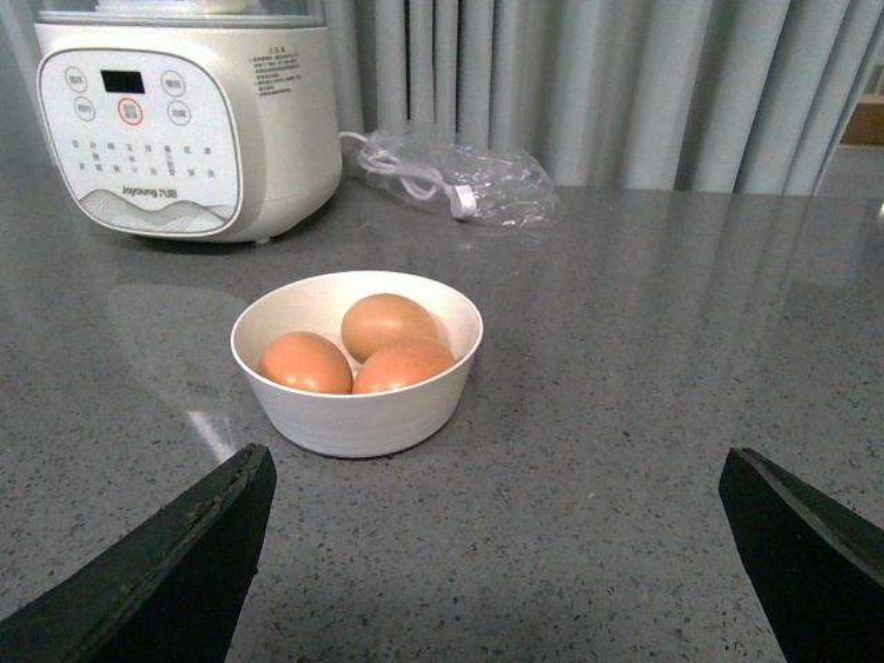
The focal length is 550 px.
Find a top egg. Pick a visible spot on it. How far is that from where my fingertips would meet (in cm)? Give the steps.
Where the fingertips would meet: at (486, 461), depth: about 10.0 cm
Top egg: at (384, 318), depth: about 28.2 cm
Forward = object depth - fingertip depth = 28.2 - 10.0 = 18.2 cm
Right of the fingertips: about -3.8 cm
Down from the fingertips: about -3.3 cm
Distance = sqrt(forward^2 + right^2 + down^2) = sqrt(18.2^2 + (-3.8)^2 + (-3.3)^2) = 18.9 cm
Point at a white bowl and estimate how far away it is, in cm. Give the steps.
Location: (333, 424)
Edges: (241, 364), (470, 364)
Size in the image = 470 - 241 = 229 px
Real size: about 10.3 cm
Depth = focal length * real size / size in the image = 550 * 10.3 / 229 = 24.7 cm
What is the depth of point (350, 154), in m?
0.65
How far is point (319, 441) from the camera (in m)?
0.24
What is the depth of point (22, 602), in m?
0.19
